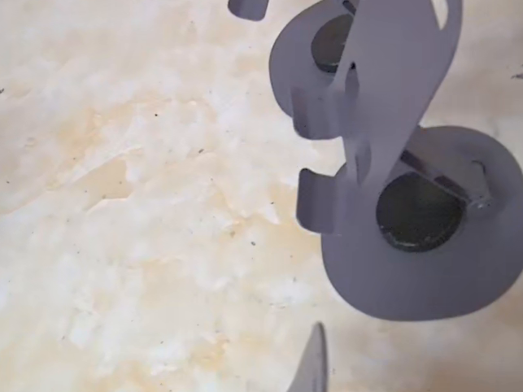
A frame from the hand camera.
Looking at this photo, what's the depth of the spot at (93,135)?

33.0 centimetres

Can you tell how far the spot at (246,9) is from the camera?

24.1 centimetres

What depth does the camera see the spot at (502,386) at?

17.8 centimetres

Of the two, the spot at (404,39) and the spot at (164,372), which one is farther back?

the spot at (164,372)

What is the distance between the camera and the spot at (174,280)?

25.4 centimetres

